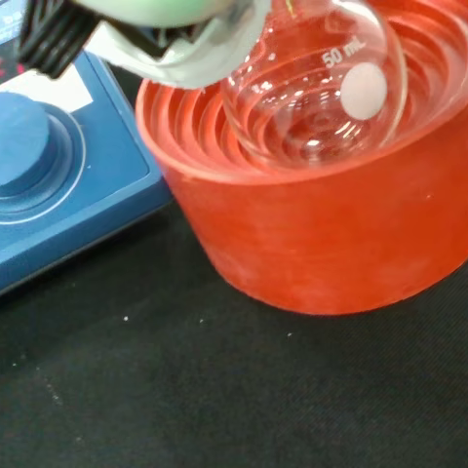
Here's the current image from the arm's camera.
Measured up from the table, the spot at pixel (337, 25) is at 56 mm.
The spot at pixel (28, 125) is 44 mm above the table.
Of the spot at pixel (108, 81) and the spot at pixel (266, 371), the spot at pixel (266, 371) is lower.
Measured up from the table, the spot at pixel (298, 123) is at 38 mm.
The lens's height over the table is 133 mm.
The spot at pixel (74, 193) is 26 mm above the table.
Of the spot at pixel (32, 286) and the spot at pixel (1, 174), the spot at pixel (32, 286) is lower.
